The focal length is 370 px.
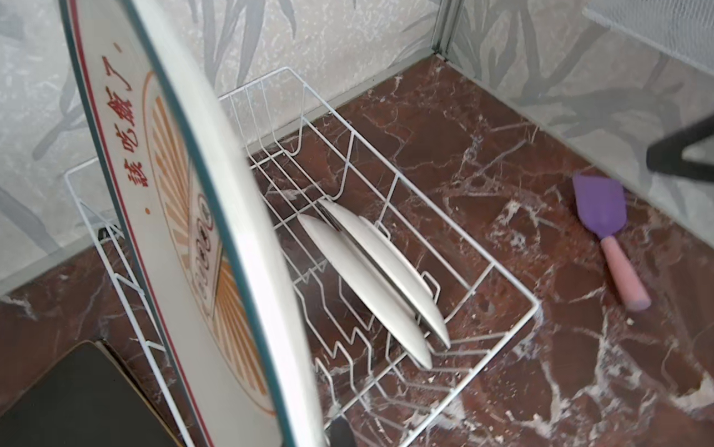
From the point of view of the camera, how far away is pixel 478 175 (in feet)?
2.067

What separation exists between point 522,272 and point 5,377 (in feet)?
2.186

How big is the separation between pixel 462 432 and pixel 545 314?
0.186 meters

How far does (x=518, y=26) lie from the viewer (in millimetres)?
723

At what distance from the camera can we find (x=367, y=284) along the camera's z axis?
1.025 feet

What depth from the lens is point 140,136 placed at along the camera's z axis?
0.130m

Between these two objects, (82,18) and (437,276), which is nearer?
(82,18)

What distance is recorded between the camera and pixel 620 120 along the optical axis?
0.675 m

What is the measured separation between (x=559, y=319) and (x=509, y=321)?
0.212 feet

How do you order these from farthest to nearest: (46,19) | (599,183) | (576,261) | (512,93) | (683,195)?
(512,93) > (683,195) > (599,183) > (576,261) > (46,19)

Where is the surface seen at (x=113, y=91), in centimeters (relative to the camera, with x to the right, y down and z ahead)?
(-8.9, -4.5, 12.9)

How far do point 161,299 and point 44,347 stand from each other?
1.283ft

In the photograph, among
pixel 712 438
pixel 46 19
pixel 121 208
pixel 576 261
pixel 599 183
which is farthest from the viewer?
pixel 599 183

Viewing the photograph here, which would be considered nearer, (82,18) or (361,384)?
(82,18)

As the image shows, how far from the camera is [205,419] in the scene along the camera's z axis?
0.171m

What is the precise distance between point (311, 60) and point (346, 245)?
426 mm

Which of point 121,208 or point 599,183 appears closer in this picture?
point 121,208

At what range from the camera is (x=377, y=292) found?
314 mm

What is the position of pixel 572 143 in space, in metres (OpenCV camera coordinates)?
(0.402, -0.141, 0.753)

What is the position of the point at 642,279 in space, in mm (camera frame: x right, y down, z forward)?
(388, 72, 553)

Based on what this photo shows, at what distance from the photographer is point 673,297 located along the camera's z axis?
541mm

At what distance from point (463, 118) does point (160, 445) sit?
645 mm

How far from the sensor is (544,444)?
429 mm
